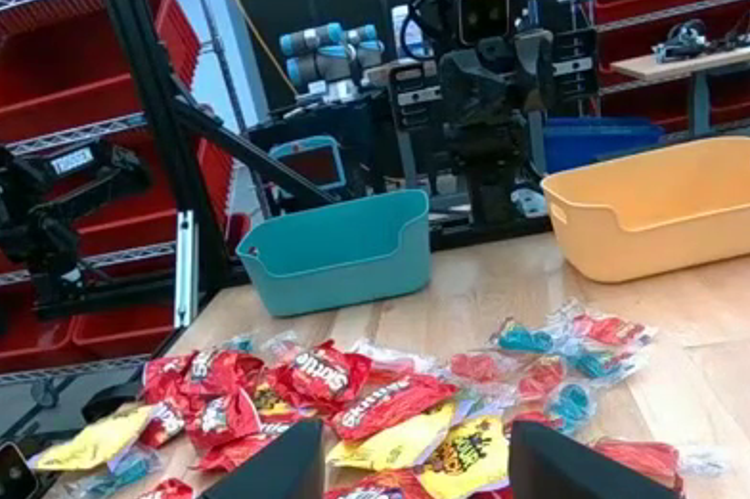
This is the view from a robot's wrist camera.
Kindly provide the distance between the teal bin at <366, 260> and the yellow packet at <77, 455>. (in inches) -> approximately 12.2 inches
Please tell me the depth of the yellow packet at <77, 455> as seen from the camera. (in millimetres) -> approximately 446 millimetres
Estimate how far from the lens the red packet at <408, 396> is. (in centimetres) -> approximately 42.6 centimetres
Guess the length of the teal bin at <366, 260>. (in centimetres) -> approximately 18.5 centimetres
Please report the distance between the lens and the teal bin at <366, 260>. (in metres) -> approximately 0.608 metres
